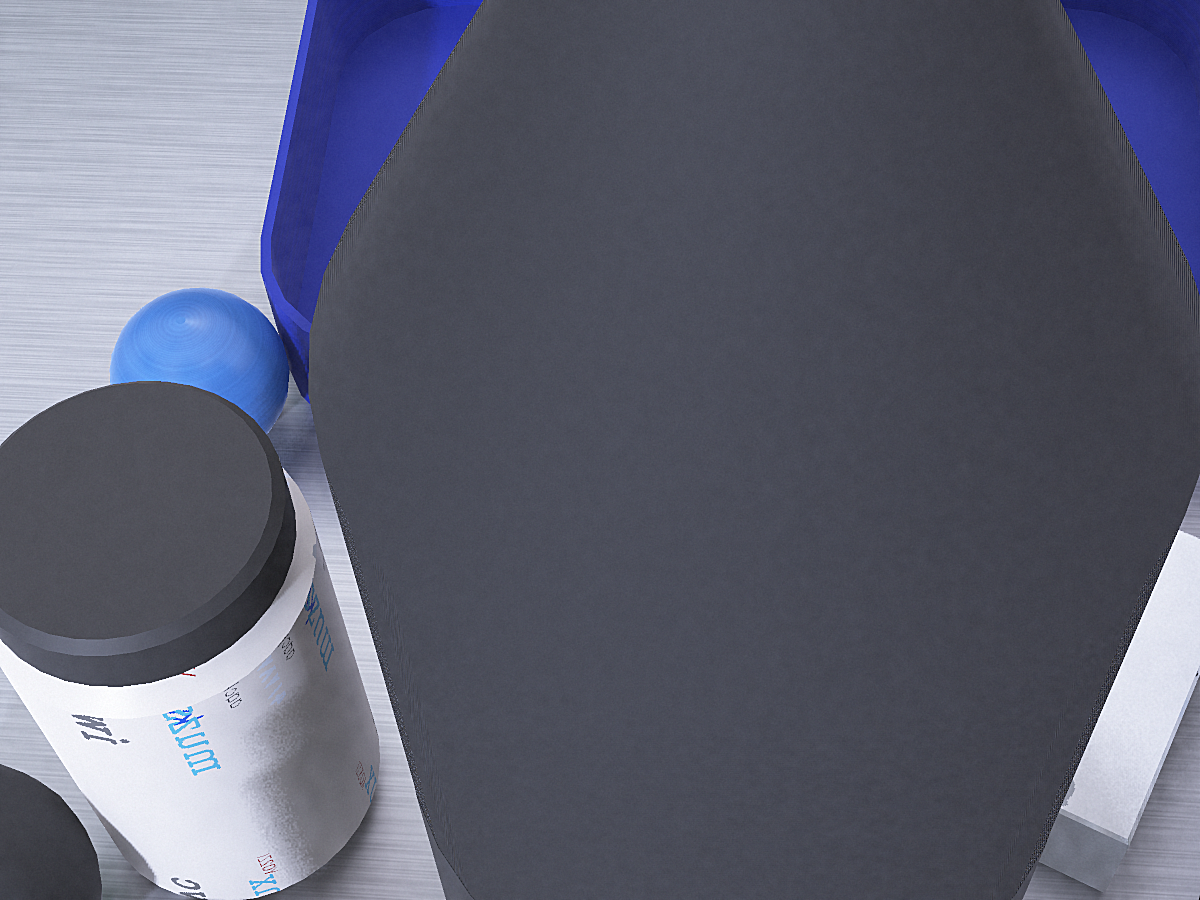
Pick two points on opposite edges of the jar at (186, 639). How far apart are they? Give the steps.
Physical size ≈ 6.0 cm
Endpoints: (16, 691), (335, 594)
Size in the image = √((335 - 16)² + (691 - 594)²) = 333 px
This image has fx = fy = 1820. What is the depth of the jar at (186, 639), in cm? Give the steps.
Depth = focal length · physical size / size in the image = 1820 · 6.0 / 333 = 32.8 cm
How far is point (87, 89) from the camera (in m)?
0.533
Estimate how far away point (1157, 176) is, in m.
0.495
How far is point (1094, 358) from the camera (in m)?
0.150
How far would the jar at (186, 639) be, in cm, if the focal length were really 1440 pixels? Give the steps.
Depth = focal length · physical size / size in the image = 1440 · 6.0 / 333 = 25.9 cm
